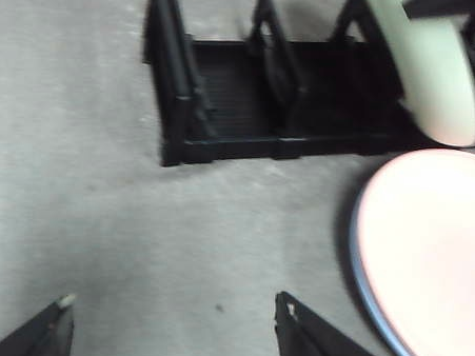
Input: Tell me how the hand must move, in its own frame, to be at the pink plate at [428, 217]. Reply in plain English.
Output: In the end effector's own frame, reaching the pink plate at [428, 217] takes a move of 7.9 in to the right, 3.2 in down and 9.8 in forward.
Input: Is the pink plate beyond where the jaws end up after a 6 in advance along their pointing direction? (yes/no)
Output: yes
